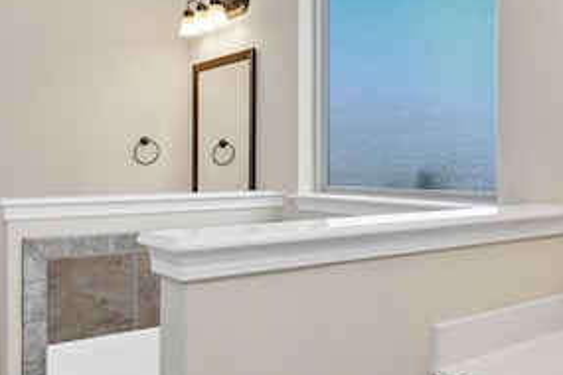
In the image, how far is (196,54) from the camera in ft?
13.1

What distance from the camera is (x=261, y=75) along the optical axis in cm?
330

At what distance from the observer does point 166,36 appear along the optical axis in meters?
4.05

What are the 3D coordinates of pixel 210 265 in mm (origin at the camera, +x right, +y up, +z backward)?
(-121, -140, -1152)

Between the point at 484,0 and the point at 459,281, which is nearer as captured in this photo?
the point at 459,281

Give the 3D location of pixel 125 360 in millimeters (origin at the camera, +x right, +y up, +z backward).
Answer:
(-592, -677, -2568)

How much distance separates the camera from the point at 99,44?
12.6 feet

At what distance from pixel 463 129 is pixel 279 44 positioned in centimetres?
119

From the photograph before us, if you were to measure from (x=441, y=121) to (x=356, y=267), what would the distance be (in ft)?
4.18

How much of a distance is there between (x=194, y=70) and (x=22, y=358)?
2.14 m

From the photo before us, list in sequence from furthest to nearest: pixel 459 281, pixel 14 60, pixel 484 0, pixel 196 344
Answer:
pixel 14 60
pixel 484 0
pixel 459 281
pixel 196 344

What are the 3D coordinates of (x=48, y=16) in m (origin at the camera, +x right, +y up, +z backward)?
(-1.25, 0.94, -3.69)

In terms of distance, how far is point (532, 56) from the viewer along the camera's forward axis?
1.88 metres

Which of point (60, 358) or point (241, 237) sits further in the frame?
point (60, 358)

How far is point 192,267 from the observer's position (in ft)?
3.73

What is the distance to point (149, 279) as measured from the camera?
261cm

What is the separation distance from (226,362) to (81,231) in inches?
57.5

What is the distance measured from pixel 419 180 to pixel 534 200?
706 mm

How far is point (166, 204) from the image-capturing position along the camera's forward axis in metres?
2.70

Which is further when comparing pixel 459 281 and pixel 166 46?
pixel 166 46

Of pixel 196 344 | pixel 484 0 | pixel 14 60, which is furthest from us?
pixel 14 60

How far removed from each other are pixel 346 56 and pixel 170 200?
1042 millimetres

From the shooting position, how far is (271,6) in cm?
321
